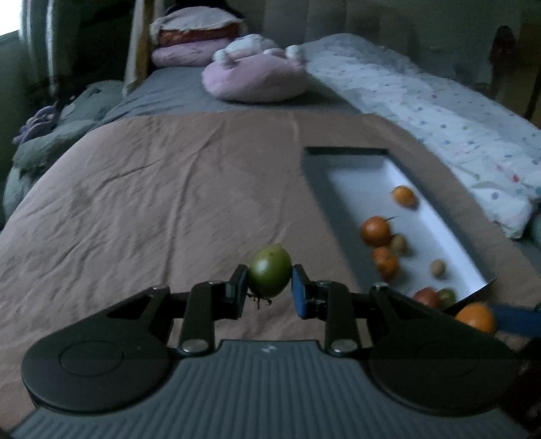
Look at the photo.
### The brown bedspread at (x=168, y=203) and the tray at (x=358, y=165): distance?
0.321 meters.

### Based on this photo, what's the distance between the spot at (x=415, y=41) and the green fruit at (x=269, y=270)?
2.548 meters.

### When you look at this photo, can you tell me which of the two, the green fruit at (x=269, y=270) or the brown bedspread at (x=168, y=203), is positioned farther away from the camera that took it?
The brown bedspread.

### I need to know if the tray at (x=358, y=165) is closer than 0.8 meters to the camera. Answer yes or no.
Yes.

